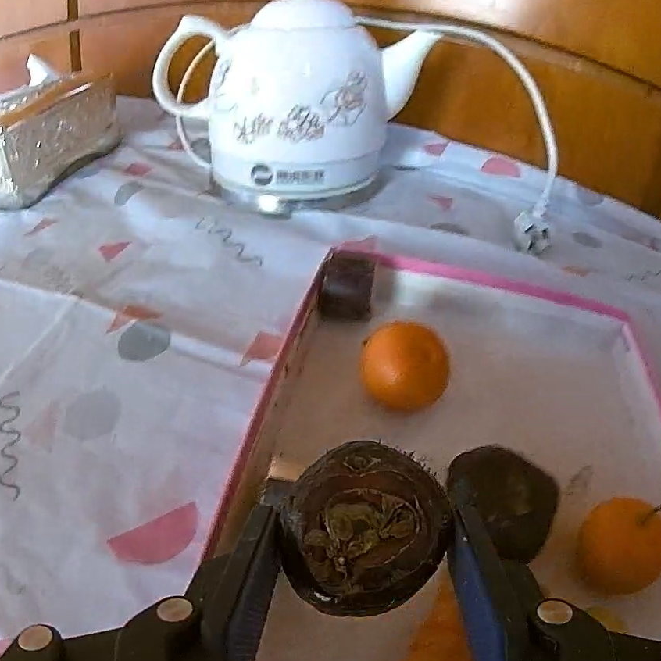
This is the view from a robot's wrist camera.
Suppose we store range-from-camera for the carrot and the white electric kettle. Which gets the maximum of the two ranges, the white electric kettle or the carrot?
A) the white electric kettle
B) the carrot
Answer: A
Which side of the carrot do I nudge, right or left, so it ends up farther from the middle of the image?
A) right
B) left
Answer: B
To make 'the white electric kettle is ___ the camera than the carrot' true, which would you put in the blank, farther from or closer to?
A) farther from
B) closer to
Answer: A
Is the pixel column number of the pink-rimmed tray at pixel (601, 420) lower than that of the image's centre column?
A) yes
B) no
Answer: B
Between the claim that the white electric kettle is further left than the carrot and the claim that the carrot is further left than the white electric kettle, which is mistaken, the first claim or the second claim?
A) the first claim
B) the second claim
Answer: B
